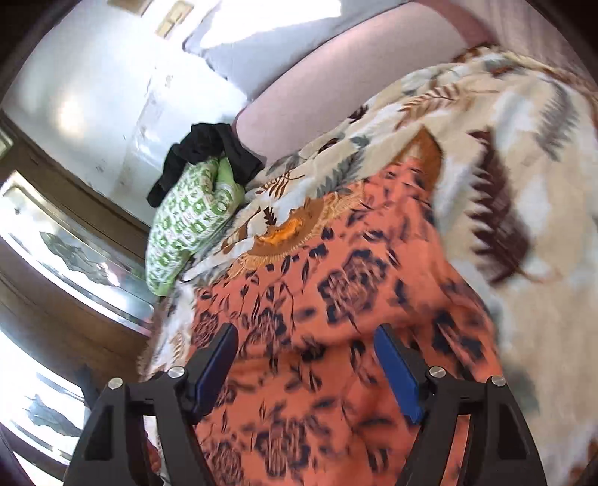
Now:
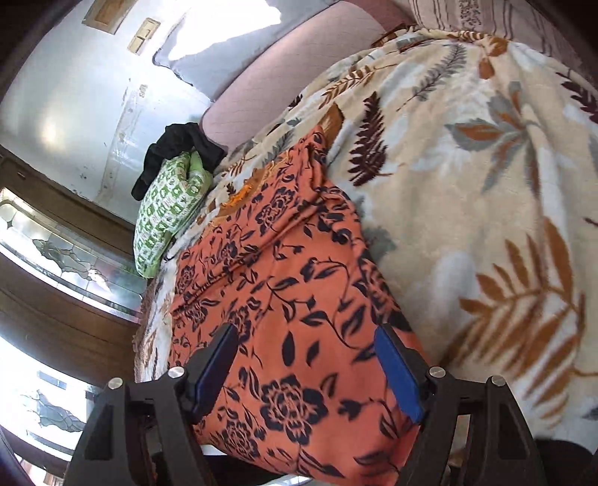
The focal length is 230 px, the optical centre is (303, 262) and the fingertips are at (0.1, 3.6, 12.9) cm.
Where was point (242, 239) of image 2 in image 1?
[295, 317]
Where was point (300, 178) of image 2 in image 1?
[403, 247]
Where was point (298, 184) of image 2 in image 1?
[396, 255]
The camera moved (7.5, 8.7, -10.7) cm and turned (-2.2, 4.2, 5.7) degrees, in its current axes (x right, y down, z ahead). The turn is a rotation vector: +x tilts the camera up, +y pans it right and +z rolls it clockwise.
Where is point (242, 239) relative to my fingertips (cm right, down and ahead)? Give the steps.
Match in image 1: (295, 317)
Lens distortion: small
Without the rotation = (295, 317) rotated by (2.2, -4.2, -5.7) degrees = (283, 309)
Disparity in y = 309 - 239 = 70 px
Pixels from centre = 309 - 262 = 47 px
Depth = (focal length * move down - pixels from centre * move ahead) / disparity = (230 * 8.7 - 47 * (-10.7)) / 70 = (2001 - (-502.9)) / 70 = 2503.9 / 70 = 35.8 cm
Right of the camera: about -9.7 cm
Down from the camera: about -3.7 cm
From the fingertips = (right, down, depth) - fingertips = (-9.7, -3.7, 35.8) - (0.1, 3.6, 12.9) = (-9.8, -7.3, 22.9) cm
Between the fingers? no
